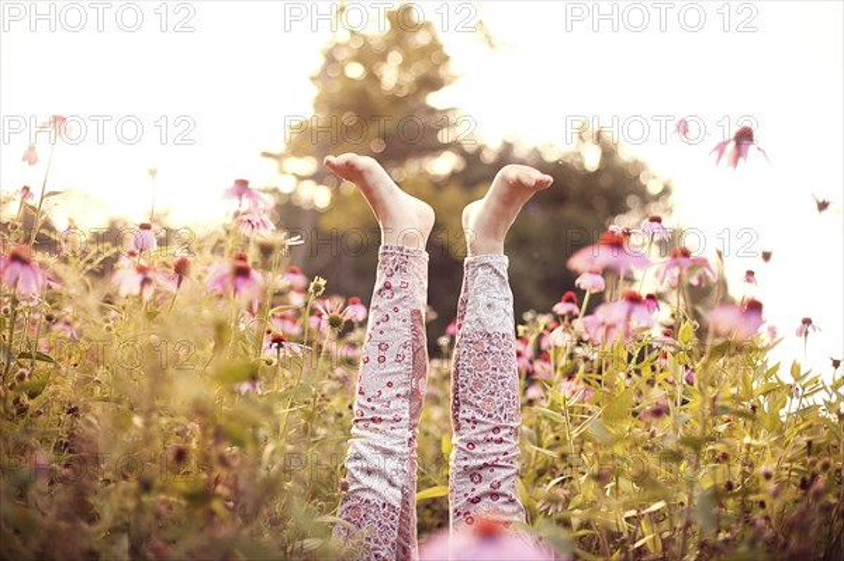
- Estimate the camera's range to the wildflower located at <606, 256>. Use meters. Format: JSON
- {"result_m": 1.50}
